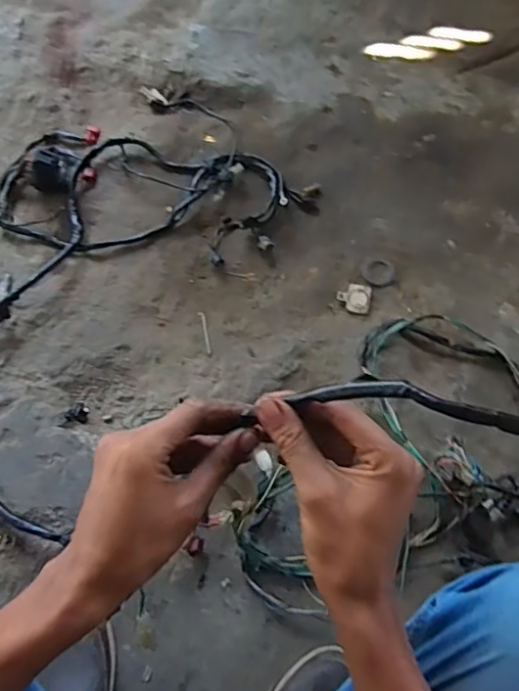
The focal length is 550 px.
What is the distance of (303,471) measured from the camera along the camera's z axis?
1.105ft

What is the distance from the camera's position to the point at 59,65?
1.112 metres

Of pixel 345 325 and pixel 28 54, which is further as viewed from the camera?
pixel 28 54

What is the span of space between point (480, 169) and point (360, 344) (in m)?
0.418

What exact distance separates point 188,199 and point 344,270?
302 mm

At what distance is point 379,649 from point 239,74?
104.5 cm

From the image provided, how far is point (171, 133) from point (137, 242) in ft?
0.831

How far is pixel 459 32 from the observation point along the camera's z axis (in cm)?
110.4

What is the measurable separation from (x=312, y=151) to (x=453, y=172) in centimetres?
26.0

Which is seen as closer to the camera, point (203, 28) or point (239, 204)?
point (239, 204)

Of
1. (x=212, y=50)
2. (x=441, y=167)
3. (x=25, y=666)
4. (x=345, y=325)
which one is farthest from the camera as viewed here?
(x=212, y=50)

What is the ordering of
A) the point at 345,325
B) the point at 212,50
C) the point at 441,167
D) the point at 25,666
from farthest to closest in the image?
the point at 212,50
the point at 441,167
the point at 345,325
the point at 25,666

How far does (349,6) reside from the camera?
114.9 centimetres

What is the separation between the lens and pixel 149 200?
3.259ft

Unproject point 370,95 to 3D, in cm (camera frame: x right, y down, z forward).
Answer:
(21.4, -48.1, 105.5)

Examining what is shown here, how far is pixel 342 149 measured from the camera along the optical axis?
3.333ft

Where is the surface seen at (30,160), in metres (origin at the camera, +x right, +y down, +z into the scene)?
(-0.407, -0.330, 0.975)

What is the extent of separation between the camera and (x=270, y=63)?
1.085 meters

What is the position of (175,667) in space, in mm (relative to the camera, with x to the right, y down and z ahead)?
(-107, 411, 700)

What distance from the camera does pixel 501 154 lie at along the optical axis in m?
1.007

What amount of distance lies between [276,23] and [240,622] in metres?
1.103

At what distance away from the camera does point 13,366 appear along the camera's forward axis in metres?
0.864

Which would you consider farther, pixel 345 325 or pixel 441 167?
pixel 441 167
